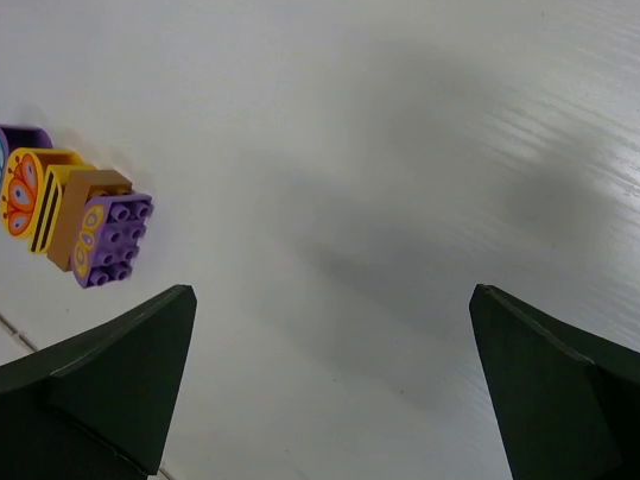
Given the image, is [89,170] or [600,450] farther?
[89,170]

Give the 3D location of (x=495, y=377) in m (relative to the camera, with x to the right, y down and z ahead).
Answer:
(0.048, 0.038, 0.127)

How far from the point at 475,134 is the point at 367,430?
0.515 feet

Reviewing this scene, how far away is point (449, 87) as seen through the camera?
0.657 feet

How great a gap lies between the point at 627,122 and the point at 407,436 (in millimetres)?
172

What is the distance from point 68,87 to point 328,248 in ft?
0.715

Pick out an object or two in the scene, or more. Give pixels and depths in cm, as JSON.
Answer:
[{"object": "legos", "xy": [114, 239], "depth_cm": 28.4}]

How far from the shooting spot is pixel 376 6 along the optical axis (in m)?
0.211

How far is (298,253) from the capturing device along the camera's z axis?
24.8 centimetres

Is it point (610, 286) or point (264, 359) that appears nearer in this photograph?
point (610, 286)

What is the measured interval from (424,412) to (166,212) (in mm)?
187

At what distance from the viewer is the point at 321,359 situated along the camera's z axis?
25.0cm

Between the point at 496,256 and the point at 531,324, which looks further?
the point at 496,256

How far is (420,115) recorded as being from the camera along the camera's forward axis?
0.208m

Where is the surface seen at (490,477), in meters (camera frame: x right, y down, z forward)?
(0.080, 0.110, 0.215)

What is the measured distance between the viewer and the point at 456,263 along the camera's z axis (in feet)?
0.685

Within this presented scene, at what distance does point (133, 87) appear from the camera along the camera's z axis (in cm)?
28.9

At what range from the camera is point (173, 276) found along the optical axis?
0.961ft
